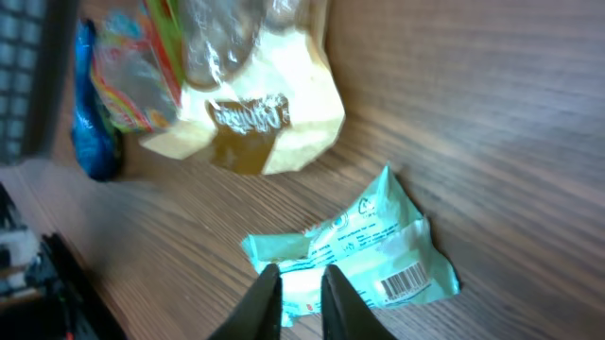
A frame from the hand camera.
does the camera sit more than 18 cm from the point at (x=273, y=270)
no

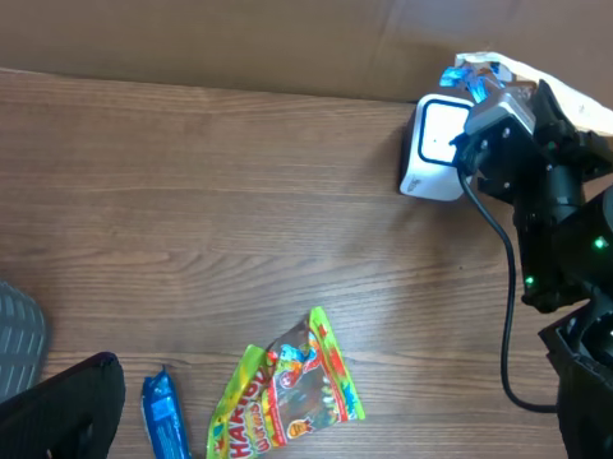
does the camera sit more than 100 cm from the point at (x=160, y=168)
no

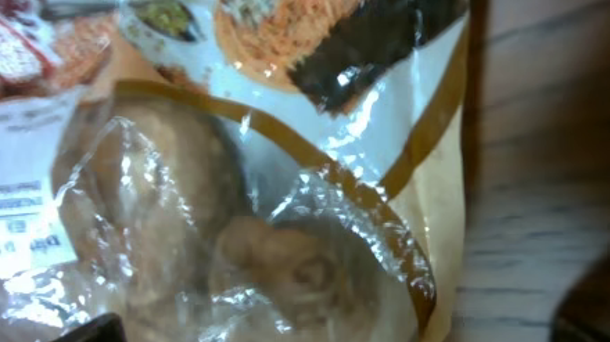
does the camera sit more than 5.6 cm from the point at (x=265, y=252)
yes

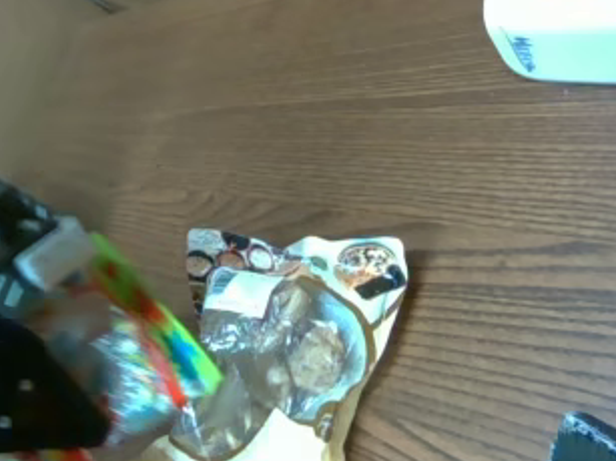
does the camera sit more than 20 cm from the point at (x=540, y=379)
yes

